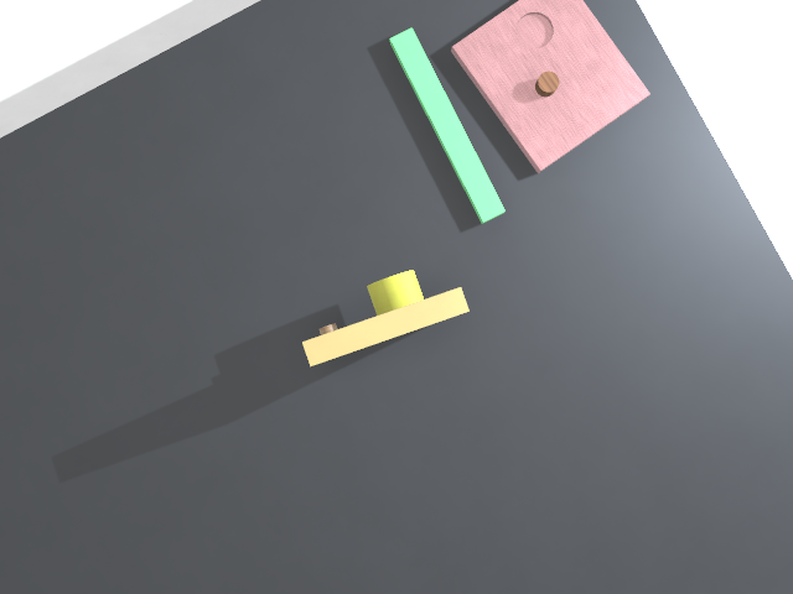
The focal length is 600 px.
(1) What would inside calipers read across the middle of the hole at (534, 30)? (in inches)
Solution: 1.6
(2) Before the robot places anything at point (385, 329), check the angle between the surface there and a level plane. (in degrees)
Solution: 0
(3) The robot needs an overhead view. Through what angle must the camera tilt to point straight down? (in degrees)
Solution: 2
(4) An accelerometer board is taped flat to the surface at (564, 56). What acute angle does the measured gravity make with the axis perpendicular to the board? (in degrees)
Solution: 0
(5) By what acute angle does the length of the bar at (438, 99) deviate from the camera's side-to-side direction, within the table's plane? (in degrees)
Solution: 63
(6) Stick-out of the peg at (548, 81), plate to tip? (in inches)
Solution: 0.5
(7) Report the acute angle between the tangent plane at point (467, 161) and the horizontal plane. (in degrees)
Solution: 0
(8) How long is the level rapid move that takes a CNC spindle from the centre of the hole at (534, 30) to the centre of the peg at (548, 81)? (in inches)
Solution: 2.4
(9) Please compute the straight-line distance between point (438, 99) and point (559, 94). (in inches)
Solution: 5.1
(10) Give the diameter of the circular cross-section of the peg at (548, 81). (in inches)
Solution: 0.9
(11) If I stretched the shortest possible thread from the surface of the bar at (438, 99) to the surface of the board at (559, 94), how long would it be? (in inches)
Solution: 1.1
